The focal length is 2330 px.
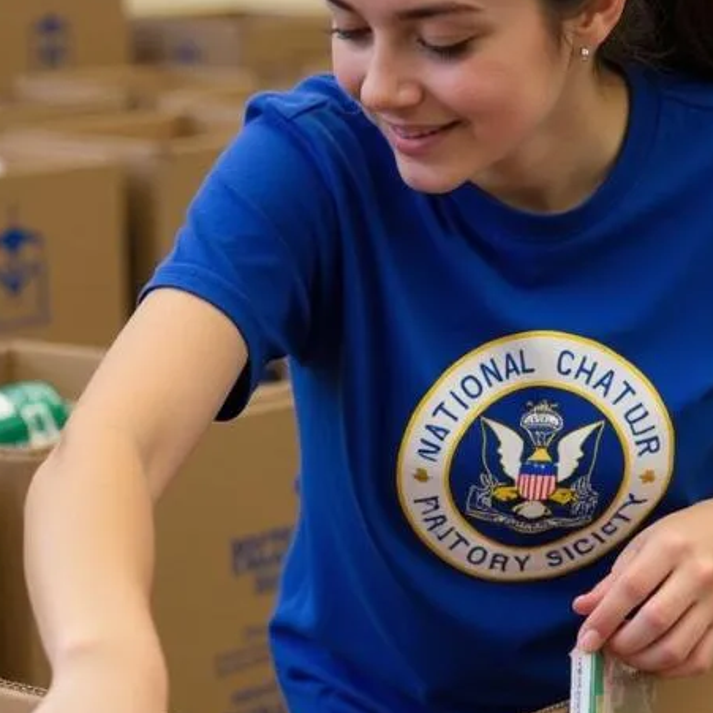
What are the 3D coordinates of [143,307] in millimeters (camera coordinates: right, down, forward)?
(-123, -28, 1338)

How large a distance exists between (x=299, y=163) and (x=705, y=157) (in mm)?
251

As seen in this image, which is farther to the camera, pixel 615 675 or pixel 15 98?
pixel 15 98

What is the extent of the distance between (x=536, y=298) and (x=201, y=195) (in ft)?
0.70

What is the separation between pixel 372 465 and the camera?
1.44 metres

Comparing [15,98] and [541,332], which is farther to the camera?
[15,98]

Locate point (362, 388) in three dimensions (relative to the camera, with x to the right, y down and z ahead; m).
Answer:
(0.00, 0.02, 1.43)

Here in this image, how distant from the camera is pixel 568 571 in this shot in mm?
1434

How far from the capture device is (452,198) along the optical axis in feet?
4.71

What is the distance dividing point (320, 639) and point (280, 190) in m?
0.30

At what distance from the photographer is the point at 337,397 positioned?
144 cm

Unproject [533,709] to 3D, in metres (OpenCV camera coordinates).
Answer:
(0.11, 0.22, 1.46)

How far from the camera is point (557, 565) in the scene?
1430mm

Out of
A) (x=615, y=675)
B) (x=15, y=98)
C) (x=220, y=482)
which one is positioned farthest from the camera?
(x=15, y=98)

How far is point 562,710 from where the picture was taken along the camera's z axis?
3.97 feet

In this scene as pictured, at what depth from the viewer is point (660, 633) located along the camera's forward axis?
1225 millimetres

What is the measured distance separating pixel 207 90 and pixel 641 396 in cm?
320

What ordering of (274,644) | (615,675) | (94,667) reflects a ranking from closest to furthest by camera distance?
1. (94,667)
2. (615,675)
3. (274,644)

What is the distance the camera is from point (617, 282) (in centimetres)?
142

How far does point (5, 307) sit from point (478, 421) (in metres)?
1.91

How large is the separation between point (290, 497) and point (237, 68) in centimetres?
349

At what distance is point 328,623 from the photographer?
1.49 meters

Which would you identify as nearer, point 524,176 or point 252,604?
point 524,176
